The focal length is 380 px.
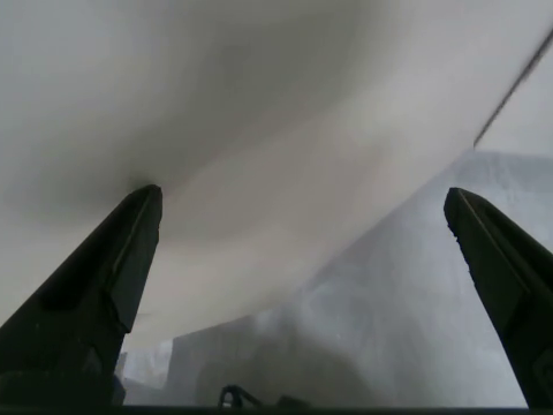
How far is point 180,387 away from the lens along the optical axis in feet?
2.463

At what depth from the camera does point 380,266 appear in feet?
2.239

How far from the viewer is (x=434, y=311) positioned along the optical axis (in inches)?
25.25

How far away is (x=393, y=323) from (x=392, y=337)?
2.3 cm

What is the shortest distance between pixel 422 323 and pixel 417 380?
94mm

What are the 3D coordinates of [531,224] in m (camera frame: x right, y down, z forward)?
(0.432, 0.028, 0.630)

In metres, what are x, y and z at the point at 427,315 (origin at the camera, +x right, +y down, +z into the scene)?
(0.260, 0.185, 0.643)

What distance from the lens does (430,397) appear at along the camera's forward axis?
61.5cm

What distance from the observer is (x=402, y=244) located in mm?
680

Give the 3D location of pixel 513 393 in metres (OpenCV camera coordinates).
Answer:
(0.377, 0.296, 0.593)

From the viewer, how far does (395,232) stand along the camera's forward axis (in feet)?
2.254

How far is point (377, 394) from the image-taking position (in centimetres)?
63.8

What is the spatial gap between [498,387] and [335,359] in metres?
0.261

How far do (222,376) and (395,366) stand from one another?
32.4cm

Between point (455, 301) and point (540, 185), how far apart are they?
0.247 metres

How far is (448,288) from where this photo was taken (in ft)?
2.115

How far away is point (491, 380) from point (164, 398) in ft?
1.986

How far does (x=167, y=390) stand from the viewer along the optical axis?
75.8cm
